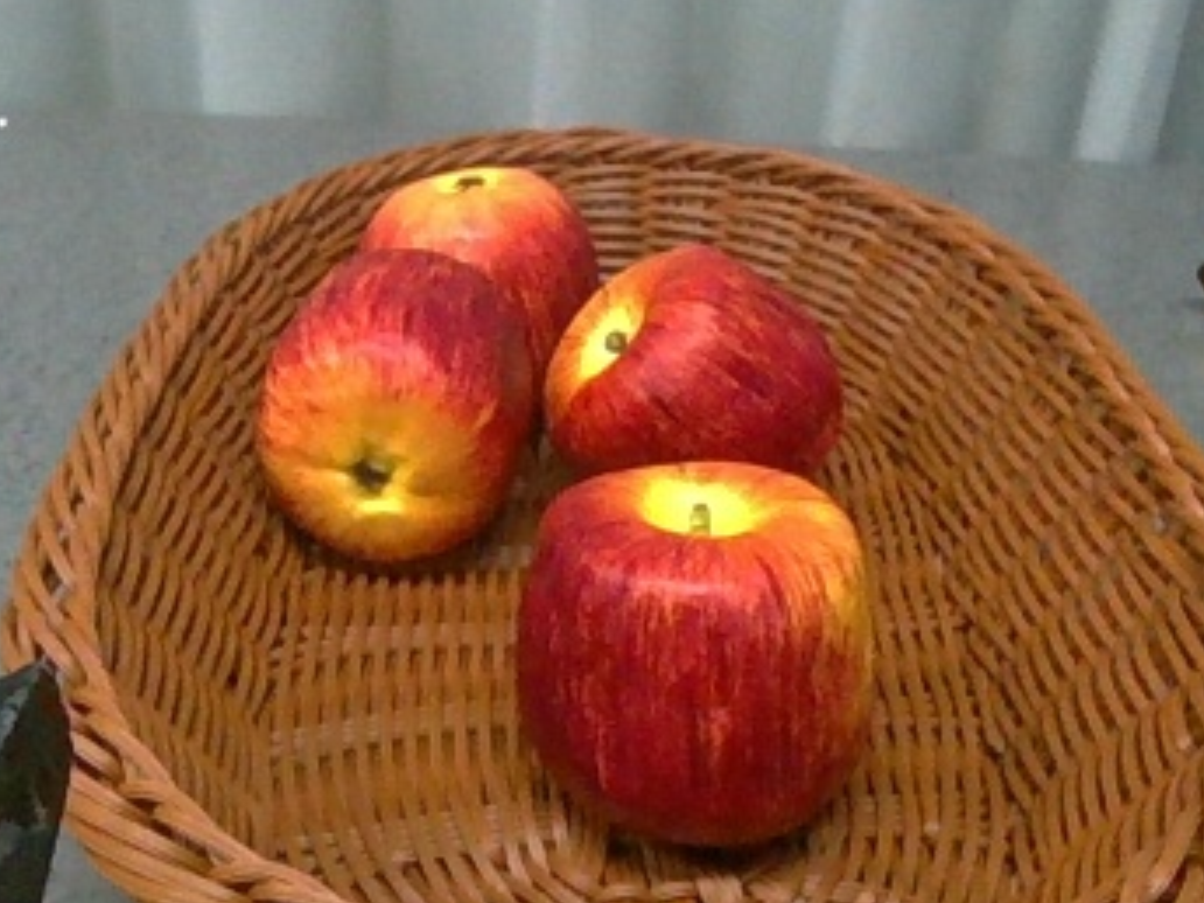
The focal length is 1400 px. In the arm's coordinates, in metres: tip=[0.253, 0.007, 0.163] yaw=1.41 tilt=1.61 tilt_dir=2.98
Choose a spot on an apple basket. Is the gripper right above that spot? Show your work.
Apple basket: at (1065, 589)
Spot straight below the gripper: below the picture
Gap right in the picture ≈ 0.117 m
Gap up in the picture ≈ 0.169 m
Picture right, in the arm's axes = (cos(yaw), sin(yaw)) = (cos(1.41), sin(1.41)) = (0.160, 0.987)
Picture up, in the arm's axes = (-sin(yaw), cos(yaw)) = (-0.987, 0.160)
Move = gap right * picture right + gap up * picture up = 0.117 * (0.160, 0.987) + 0.169 * (-0.987, 0.160) = (-0.148, 0.143) m
Goal = tip + move = (0.253, 0.007) + (-0.148, 0.143) = (0.105, 0.150) m
Length of the move = sqrt((-0.148)^2 + 0.143^2) = 0.206 m
Lined up (within 0.02 m)? 0.206 >= 0.02, so no
